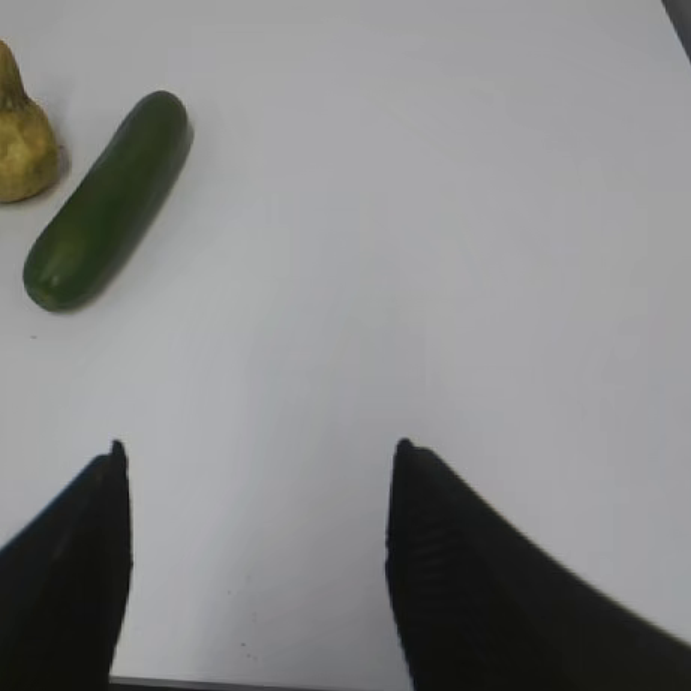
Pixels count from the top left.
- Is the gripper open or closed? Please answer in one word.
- Open
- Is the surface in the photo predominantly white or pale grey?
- Yes, it is.
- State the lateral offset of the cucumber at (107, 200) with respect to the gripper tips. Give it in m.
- 0.079 metres left
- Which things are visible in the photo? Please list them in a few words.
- A dark green cucumber or zucchini, a yellowish gourd-like object, a pale tabletop and two black gripper fingers.
